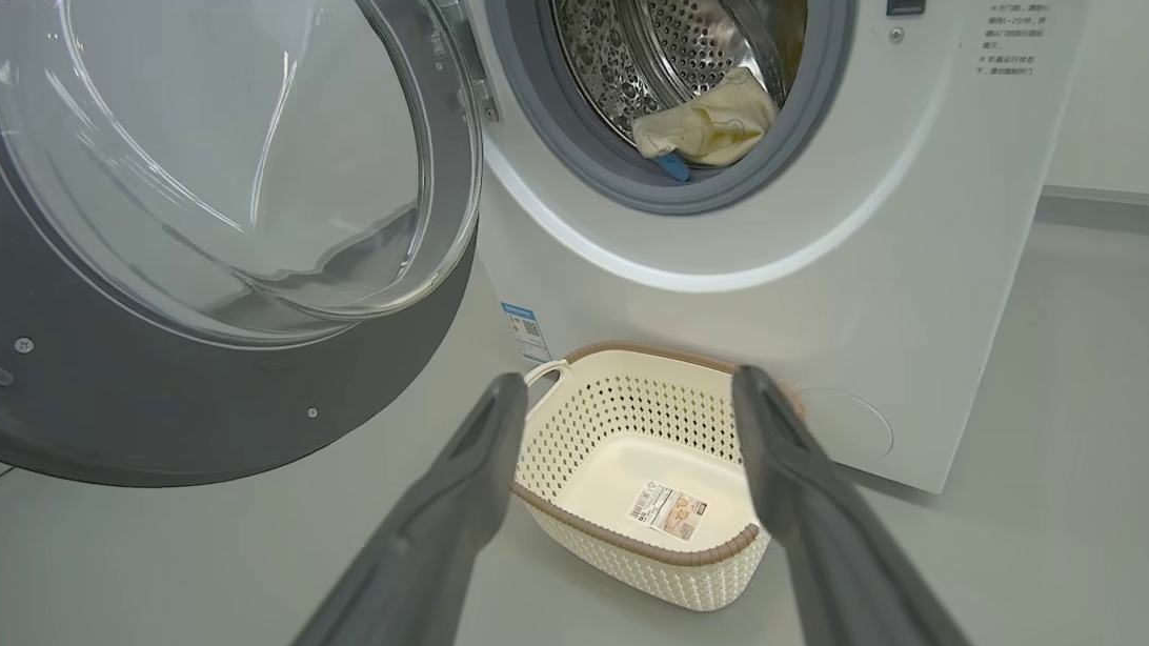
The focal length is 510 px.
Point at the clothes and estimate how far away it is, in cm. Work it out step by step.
Location: (712, 125)
Endpoints: (651, 158), (770, 98)
Span in the image = sqrt((770 - 651)**2 + (158 - 98)**2) = 133 px
Physical span ~ 12.0 cm
Depth = focal length * physical span / span in the image = 510 * 12.0 / 133 = 46.0 cm
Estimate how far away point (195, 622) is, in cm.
56.1
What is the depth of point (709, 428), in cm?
57.2
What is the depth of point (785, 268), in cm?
43.4
